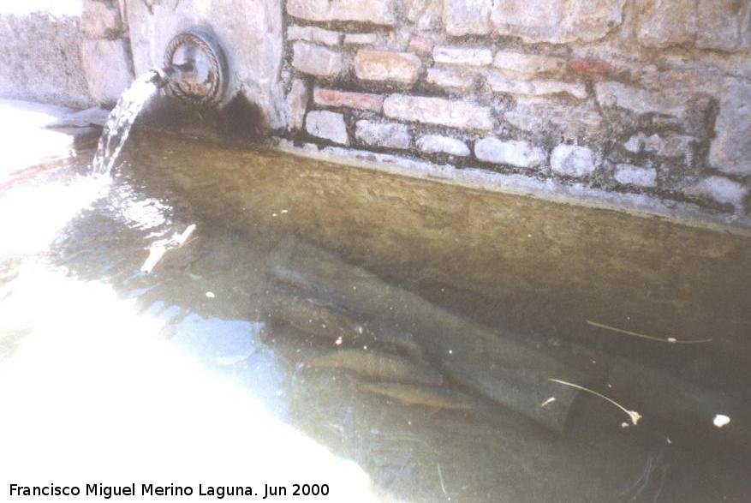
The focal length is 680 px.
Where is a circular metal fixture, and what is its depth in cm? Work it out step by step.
Position in the image: (196, 68)
Opposite edges: (187, 30), (205, 106)
Size in the image = √((205 − 187)² + (106 − 30)²) = 78 px
True size ≈ 25.6 cm
Depth = focal length × true size / size in the image = 680 × 25.6 / 78 = 223.2 cm
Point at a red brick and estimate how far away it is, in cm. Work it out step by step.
Position in the image: (348, 99)
Opposite edges: (312, 95), (383, 104)
Size in the image = √((383 − 312)² + (104 − 95)²) = 72 px
True size ≈ 22.0 cm
Depth = focal length × true size / size in the image = 680 × 22.0 / 72 = 207.8 cm
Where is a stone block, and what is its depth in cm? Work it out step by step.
Position in the image: (438, 111)
Opposite edges: (384, 104), (492, 119)
Size in the image = √((492 − 384)² + (119 − 104)²) = 109 px
True size ≈ 32.5 cm
Depth = focal length × true size / size in the image = 680 × 32.5 / 109 = 202.8 cm
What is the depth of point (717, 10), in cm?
166.0
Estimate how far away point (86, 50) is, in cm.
248.4
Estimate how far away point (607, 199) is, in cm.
188.4
